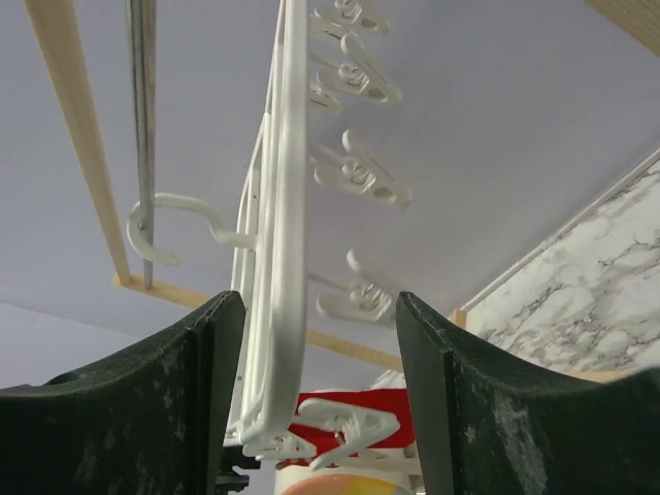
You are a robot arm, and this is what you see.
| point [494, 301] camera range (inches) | 29 |
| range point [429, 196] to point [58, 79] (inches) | 20 |
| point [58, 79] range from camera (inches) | 7 |
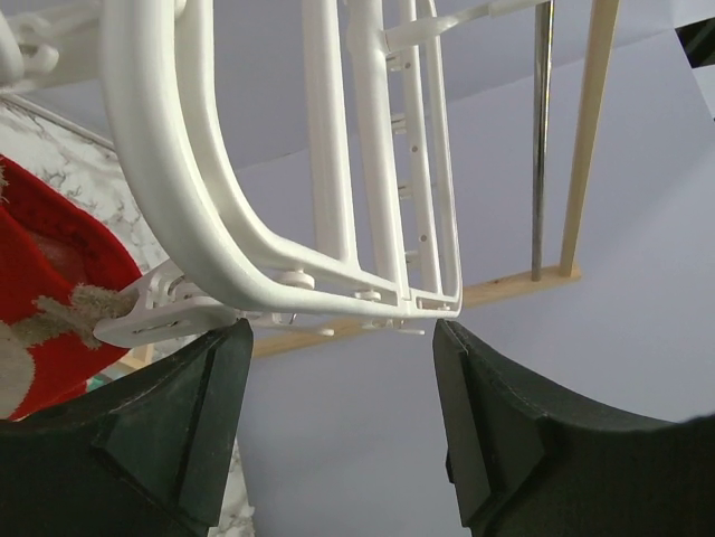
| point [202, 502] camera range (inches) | 4 |
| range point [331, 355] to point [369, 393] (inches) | 4 |
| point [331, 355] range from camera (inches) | 33 |
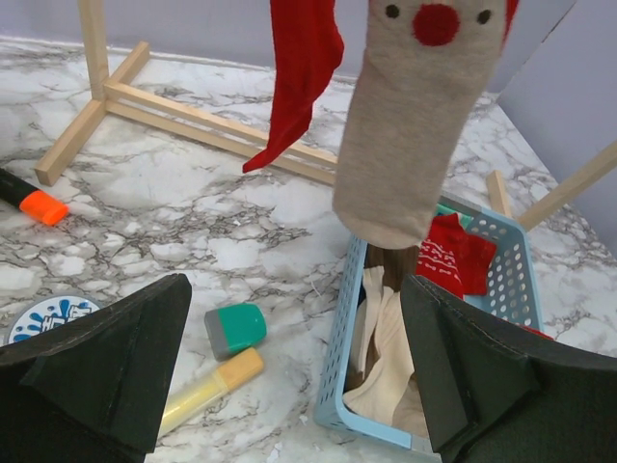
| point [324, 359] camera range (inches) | 15 |
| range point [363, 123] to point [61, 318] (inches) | 10 |
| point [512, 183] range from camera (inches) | 27 |
